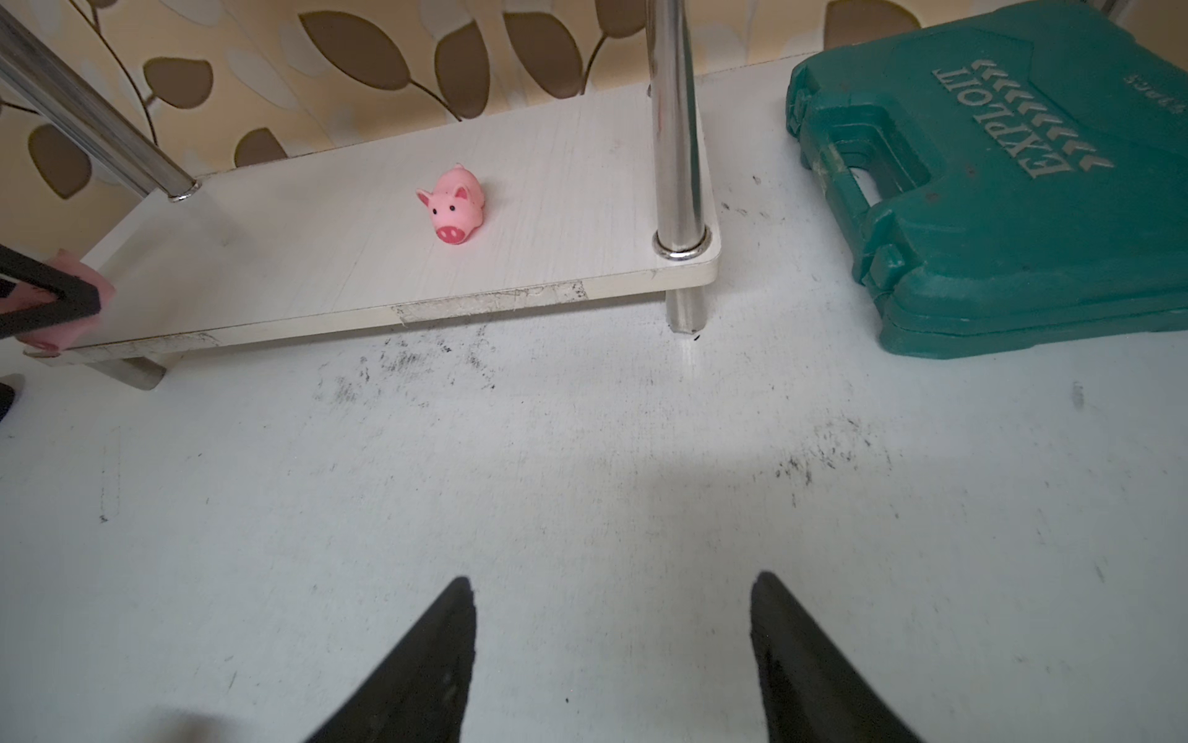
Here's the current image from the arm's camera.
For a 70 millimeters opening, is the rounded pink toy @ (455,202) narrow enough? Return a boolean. True
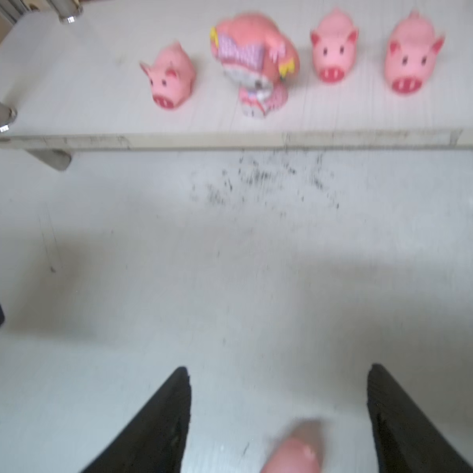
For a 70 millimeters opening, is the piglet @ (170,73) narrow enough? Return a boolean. True
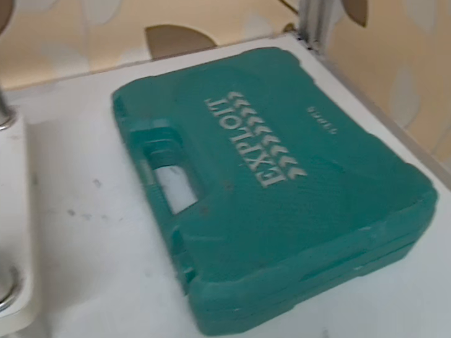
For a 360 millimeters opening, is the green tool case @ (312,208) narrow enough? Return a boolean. True
